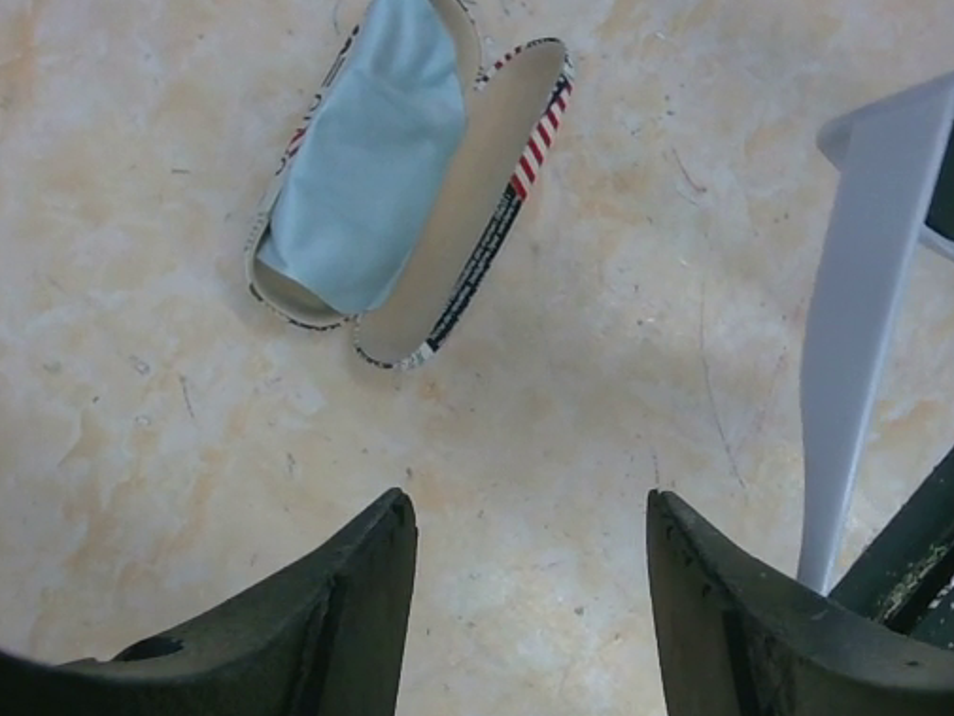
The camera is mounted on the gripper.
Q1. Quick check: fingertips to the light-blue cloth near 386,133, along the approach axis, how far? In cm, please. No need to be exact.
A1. 21 centimetres more.

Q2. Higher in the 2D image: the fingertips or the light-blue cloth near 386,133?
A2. The light-blue cloth near 386,133 is higher in the 2D image.

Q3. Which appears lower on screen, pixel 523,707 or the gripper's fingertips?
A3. Pixel 523,707 is lower in the image.

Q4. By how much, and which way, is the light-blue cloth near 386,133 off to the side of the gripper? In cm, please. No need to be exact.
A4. Estimate: 6 centimetres left.

